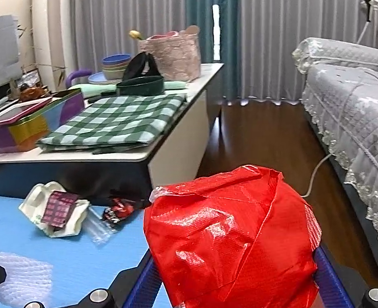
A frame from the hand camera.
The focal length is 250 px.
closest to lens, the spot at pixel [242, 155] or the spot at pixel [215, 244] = the spot at pixel [215, 244]
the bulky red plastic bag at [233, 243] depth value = 9.1cm
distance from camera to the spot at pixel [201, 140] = 84.7cm
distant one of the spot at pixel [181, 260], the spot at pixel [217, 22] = the spot at pixel [217, 22]
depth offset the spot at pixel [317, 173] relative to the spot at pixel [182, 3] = -87.8cm
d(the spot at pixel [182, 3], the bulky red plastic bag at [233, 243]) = 222.3cm
